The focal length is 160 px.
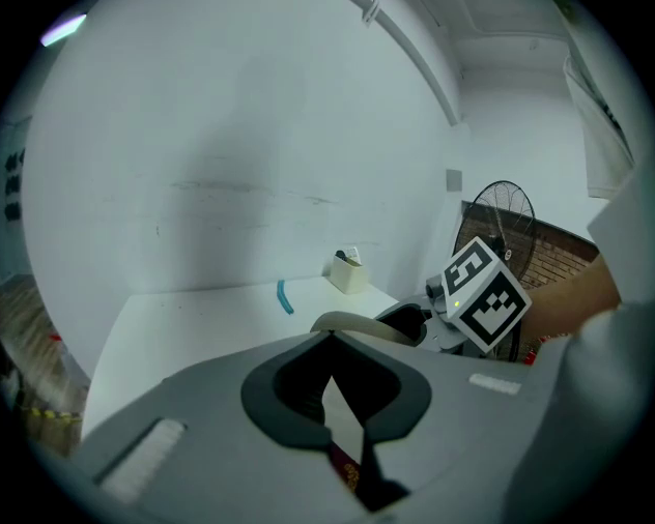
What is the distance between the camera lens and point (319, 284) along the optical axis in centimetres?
53.9

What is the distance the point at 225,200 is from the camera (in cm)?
33.0

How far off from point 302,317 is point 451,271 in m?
0.324

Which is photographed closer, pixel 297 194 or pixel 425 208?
pixel 297 194

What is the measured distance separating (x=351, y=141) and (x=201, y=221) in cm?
53.4

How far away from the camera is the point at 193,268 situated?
1.086 ft

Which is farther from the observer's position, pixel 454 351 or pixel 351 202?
pixel 351 202

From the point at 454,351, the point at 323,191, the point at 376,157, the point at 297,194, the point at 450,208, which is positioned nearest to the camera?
the point at 454,351

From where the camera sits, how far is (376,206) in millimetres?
660

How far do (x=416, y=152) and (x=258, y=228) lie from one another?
922 mm

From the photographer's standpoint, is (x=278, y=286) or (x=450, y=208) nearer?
(x=278, y=286)

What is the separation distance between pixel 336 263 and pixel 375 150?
489 mm

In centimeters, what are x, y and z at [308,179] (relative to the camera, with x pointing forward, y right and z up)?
(43.8, -5.8, 25.0)

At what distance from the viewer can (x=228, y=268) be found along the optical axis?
39.0 cm

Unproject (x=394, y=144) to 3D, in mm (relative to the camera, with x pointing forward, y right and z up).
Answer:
(587, 309, 544)

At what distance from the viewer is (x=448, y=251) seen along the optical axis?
50.43 inches

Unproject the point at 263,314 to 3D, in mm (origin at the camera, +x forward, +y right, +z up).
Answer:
(346, -151, -124)

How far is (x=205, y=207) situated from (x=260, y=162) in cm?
17.9

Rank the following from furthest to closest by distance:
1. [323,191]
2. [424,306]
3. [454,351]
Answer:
[323,191] → [424,306] → [454,351]

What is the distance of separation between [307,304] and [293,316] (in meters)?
0.062

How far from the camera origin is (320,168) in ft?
1.464

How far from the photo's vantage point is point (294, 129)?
0.353 metres

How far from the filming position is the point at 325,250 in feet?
1.879
